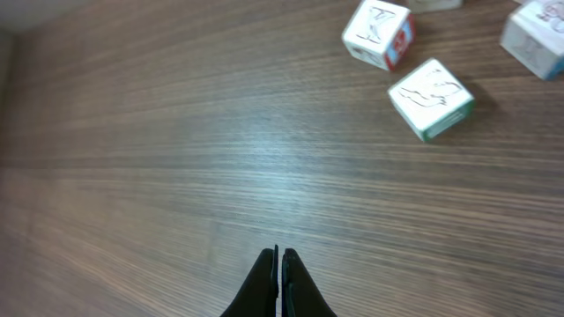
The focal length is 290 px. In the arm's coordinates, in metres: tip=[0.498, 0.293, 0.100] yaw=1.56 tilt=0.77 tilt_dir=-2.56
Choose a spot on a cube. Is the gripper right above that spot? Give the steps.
Cube: at (432, 98)
Going straight down, the gripper lands at: (357, 238)
Error right in the picture ~ 0.051 m
Error up in the picture ~ 0.078 m
Picture right, in the arm's axes = (cos(yaw), sin(yaw)) = (cos(1.56), sin(1.56)) = (0.011, 1.000)
Picture up, in the arm's axes = (-sin(yaw), cos(yaw)) = (-1.000, 0.011)
Move = error right * picture right + error up * picture up = 0.051 * (0.011, 1.000) + 0.078 * (-1.000, 0.011) = (-0.077, 0.052) m
New position = tip + move = (0.498, 0.293) + (-0.077, 0.052) = (0.421, 0.345) m
Distance to move = sqrt((-0.077)**2 + 0.052**2) = 0.093 m
Lined up (within 0.02 m)? 0.093 >= 0.02, so no
